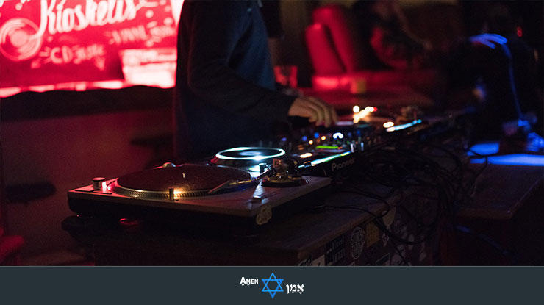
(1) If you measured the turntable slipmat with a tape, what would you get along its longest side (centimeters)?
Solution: ~30 centimetres
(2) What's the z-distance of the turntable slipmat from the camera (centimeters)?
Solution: ~191 centimetres
